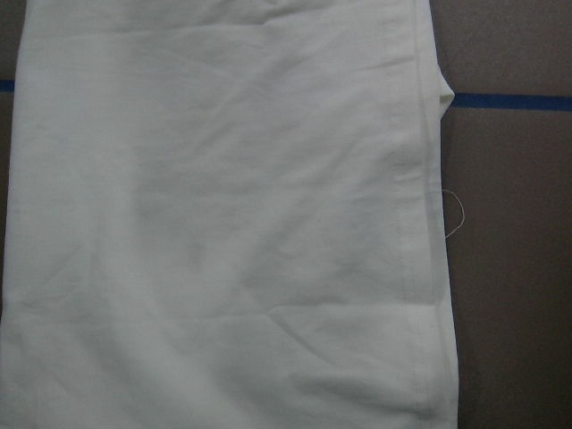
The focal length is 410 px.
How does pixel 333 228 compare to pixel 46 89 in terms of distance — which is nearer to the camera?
pixel 333 228

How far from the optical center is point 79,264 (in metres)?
0.306

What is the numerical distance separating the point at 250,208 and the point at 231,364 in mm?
108

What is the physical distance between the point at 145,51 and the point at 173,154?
3.53 inches

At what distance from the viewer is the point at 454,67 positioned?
0.287 meters

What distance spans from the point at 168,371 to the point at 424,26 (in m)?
0.299

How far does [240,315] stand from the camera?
28.7 centimetres

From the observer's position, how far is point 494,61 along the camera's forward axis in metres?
0.283

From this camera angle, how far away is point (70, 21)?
335 mm

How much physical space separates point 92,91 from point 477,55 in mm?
288

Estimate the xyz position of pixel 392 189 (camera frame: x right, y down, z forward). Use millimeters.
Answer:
(71, -16, 279)

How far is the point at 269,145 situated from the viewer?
0.290 meters

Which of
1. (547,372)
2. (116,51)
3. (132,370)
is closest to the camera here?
(547,372)

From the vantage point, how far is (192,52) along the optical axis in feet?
1.015

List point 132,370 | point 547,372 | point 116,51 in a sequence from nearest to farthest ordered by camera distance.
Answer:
point 547,372 → point 132,370 → point 116,51

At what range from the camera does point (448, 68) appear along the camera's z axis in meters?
0.287

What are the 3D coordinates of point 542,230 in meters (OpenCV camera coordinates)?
(0.166, 0.011, 0.269)

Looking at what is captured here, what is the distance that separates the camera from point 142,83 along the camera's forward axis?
31.6cm

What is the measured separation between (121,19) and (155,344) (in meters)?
0.252

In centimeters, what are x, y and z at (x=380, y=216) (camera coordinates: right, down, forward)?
(6.3, 0.2, 27.8)

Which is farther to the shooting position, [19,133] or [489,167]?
[19,133]

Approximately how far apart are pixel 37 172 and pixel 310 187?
21.8cm
